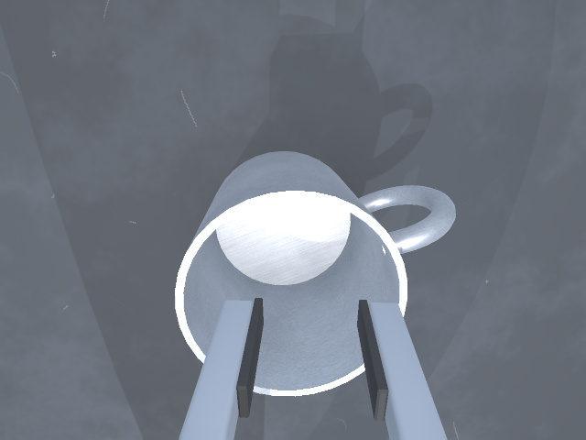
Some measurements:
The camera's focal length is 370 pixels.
what depth is the mug at (300,266) at
Answer in inches. Round it. Leave out the unit.
Answer: 9
Give me the range from the camera to the spot at pixel (406,212). Answer in inches. Round it. Leave out the unit.
Answer: 9
From the spot at pixel (528,420), how far is the mug at (300,266) in inches? Round it. Leave out the unit.
Answer: 9
In terms of distance to the camera, which is greater: the spot at pixel (194,302) or the spot at pixel (528,420)?
Answer: spot at pixel (528,420)
Looking at this photo, what's the depth of the spot at pixel (533,33) in inches? Round it. Leave out the unit.
Answer: 8
